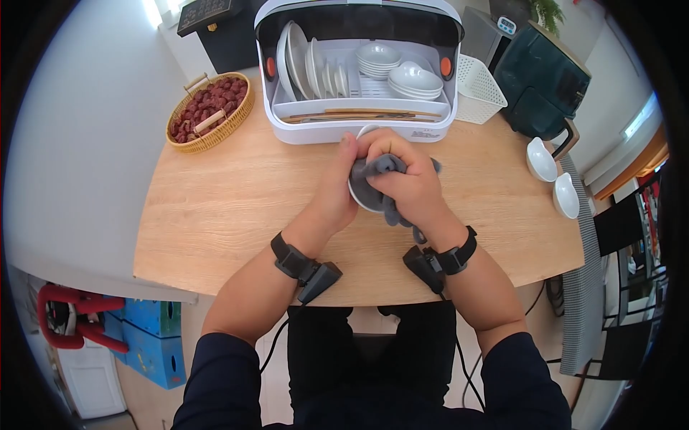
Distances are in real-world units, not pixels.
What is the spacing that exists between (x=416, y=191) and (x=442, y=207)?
4.9 centimetres

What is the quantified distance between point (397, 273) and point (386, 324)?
809 millimetres

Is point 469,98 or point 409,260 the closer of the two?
point 409,260

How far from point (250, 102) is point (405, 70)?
37.2cm

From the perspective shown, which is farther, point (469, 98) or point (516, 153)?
point (516, 153)

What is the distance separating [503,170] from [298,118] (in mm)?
462

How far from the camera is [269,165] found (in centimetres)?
42.1

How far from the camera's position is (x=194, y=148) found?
425 mm

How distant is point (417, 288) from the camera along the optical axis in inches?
12.79

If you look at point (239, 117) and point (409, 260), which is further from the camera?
point (239, 117)

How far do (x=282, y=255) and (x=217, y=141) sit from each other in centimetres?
35.5

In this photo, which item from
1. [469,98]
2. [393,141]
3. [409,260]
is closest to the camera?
[393,141]

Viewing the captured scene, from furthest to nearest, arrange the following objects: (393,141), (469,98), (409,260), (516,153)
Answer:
(516,153)
(469,98)
(409,260)
(393,141)

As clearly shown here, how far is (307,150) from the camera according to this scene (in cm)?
42.9

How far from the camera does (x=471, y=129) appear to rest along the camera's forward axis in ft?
1.408

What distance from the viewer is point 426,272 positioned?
11.61 inches

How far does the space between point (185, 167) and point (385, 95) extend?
1.644 ft

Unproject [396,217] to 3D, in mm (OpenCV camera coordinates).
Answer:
(70, 2, 264)

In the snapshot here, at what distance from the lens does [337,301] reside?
0.324 m

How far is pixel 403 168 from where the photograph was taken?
23.0cm

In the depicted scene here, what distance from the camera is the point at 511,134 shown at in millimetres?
417

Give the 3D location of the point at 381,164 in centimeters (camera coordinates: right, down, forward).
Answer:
(4.2, -5.2, 21.2)

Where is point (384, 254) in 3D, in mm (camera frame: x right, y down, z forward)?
(72, 60, 347)
